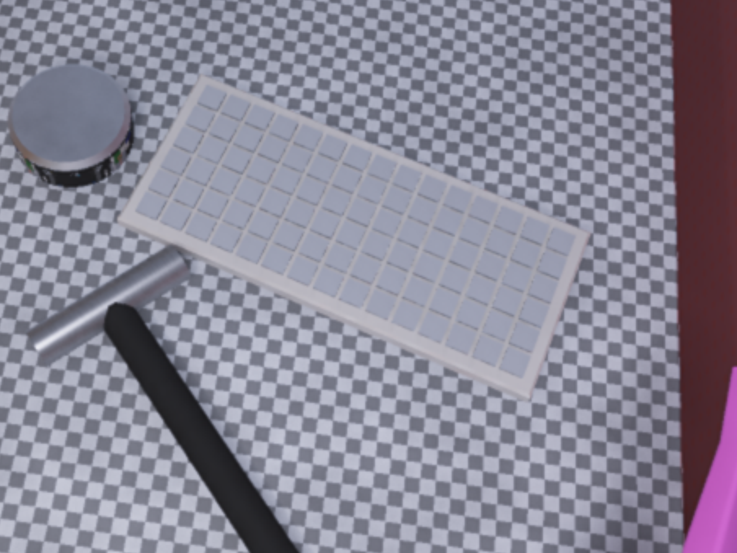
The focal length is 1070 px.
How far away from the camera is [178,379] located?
67.4 centimetres

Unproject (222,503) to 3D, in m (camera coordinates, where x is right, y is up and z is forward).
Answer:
(-0.089, -0.138, 0.649)

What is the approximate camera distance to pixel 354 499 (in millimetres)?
679

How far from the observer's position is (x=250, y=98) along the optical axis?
76.3cm

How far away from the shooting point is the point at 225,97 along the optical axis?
76.2cm

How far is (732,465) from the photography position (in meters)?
0.385

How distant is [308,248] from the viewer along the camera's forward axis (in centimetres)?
72.1

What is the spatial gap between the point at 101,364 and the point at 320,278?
6.11 inches

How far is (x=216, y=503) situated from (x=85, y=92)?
0.967ft

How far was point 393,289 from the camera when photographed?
0.716 m

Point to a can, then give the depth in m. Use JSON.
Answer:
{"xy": [72, 126], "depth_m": 0.717}

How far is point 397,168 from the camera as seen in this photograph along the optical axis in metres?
0.754

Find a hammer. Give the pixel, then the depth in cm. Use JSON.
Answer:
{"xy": [217, 467], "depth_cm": 65.2}

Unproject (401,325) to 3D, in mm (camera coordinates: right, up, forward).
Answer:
(22, -32, 707)

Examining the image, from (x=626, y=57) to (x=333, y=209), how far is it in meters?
0.268

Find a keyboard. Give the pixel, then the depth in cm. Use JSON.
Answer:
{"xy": [359, 235], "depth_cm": 72.8}
